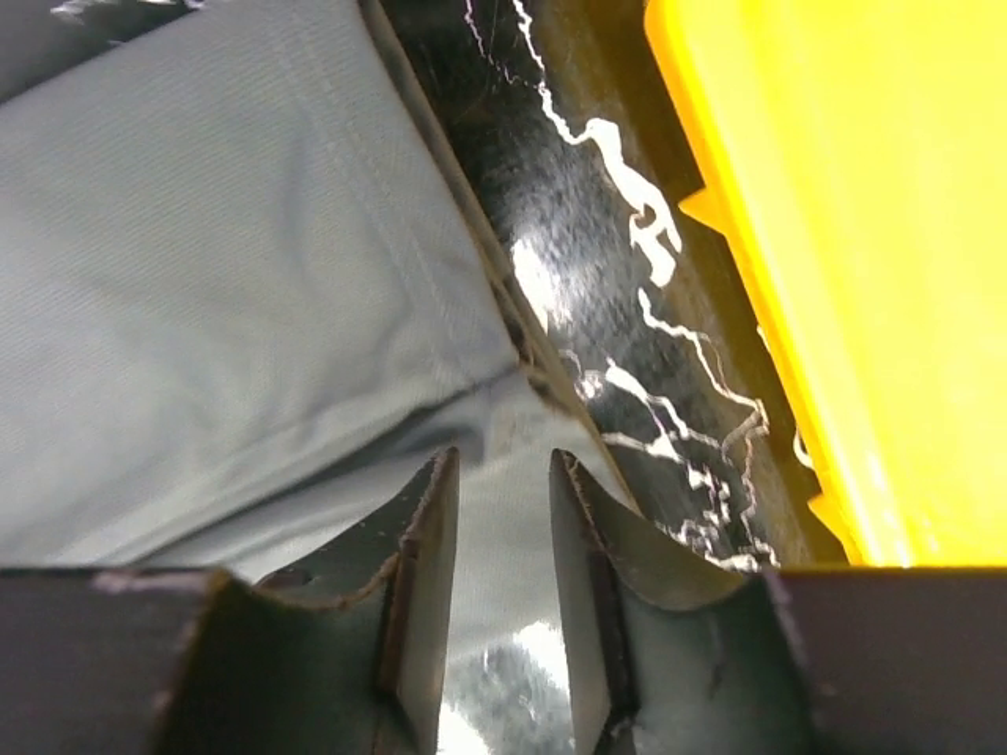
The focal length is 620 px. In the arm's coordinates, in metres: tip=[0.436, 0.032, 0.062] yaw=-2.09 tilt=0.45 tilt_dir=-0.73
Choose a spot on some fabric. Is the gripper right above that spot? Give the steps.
Fabric: at (249, 323)
Where the gripper would land: (487, 380)
Gap right in the image ≈ -0.069 m
Gap up in the image ≈ 0.023 m
Image right, in the arm's axes = (cos(yaw), sin(yaw)) = (cos(-2.09), sin(-2.09)) = (-0.496, -0.868)
Image up, in the arm's axes = (-sin(yaw), cos(yaw)) = (0.868, -0.496)
Move = gap right * image right + gap up * image up = -0.069 * (-0.496, -0.868) + 0.023 * (0.868, -0.496) = (0.054, 0.048) m
Target = tip + move = (0.436, 0.032) + (0.054, 0.048) = (0.490, 0.080) m
Length of the move = sqrt(0.054^2 + 0.048^2) = 0.072 m
Lined up (within 0.02 m)? 0.072 >= 0.02, so no
